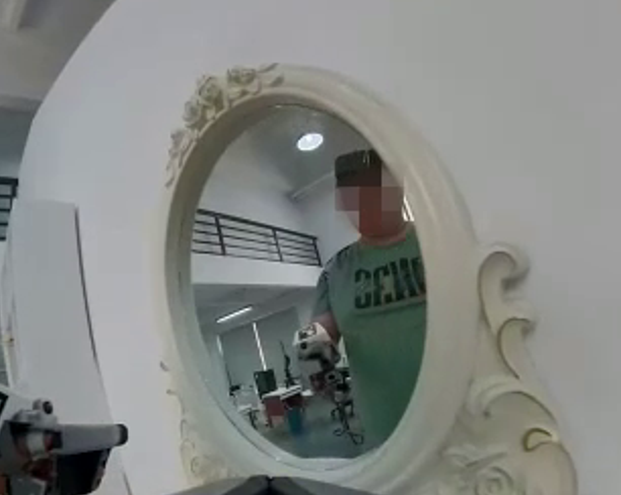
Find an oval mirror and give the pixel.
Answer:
(301, 297)

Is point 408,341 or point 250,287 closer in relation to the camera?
point 408,341

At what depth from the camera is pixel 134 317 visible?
0.706 metres

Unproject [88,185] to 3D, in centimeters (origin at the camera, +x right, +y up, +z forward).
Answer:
(-81.3, 27.7, 99.9)

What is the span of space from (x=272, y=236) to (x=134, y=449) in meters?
0.806

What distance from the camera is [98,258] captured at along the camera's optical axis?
0.892 metres

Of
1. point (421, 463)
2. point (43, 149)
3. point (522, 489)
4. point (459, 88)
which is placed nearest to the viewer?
point (522, 489)

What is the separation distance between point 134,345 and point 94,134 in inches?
33.04

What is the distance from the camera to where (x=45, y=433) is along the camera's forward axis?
8.08 inches

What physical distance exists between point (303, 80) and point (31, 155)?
307.3 centimetres

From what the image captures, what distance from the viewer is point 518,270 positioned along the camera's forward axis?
0.867 feet

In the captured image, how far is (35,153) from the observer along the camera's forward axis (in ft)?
6.551

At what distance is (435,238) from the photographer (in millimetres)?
305

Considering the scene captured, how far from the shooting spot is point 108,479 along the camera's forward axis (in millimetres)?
692

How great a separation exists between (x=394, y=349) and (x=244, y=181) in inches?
14.75

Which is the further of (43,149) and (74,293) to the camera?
(43,149)

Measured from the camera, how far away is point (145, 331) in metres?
0.669

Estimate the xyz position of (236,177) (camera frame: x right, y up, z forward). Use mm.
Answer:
(-130, 129, 554)
